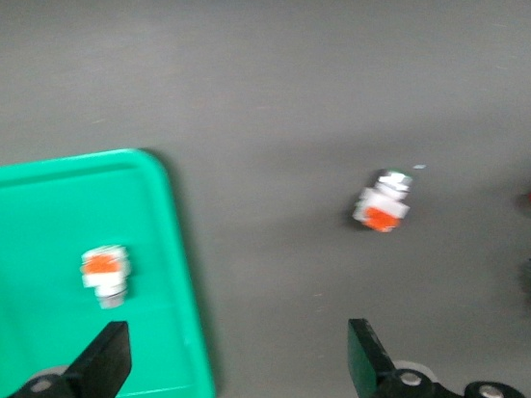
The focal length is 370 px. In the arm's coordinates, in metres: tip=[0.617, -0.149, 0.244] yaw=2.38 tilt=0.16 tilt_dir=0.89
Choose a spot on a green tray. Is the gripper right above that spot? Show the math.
Green tray: at (26, 219)
Spot straight below the gripper: (251, 204)
Offset right in the image ≈ -0.245 m
Offset up in the image ≈ -0.010 m
Image right, in the arm's axes = (cos(yaw), sin(yaw)) = (cos(2.38), sin(2.38)) = (-0.724, 0.690)
Image up, in the arm's axes = (-sin(yaw), cos(yaw)) = (-0.690, -0.724)
Move = offset right * image right + offset up * image up = -0.245 * (-0.724, 0.690) + (-0.010) * (-0.690, -0.724) = (0.184, -0.162) m
Target = tip + move = (0.617, -0.149) + (0.184, -0.162) = (0.801, -0.311) m
Length of the move = sqrt(0.184^2 + (-0.162)^2) = 0.245 m
Lined up (within 0.02 m)? 0.245 >= 0.02, so no
